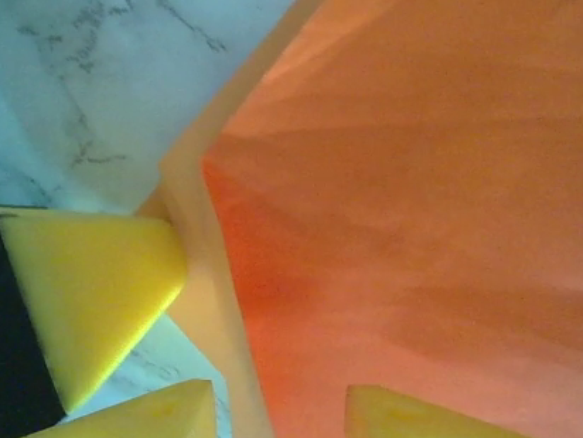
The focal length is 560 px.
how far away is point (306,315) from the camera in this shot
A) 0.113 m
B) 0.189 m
A)
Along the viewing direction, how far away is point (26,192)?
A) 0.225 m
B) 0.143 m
B)
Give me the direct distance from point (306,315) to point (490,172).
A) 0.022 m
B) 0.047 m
B)
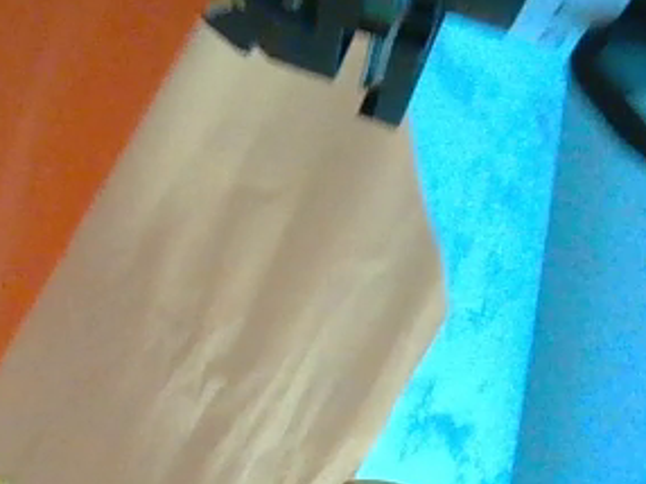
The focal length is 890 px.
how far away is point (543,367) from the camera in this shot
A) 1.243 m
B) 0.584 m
B)
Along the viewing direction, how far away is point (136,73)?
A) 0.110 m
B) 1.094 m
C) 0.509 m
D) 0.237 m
D)
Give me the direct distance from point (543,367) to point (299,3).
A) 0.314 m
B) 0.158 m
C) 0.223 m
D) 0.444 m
D)
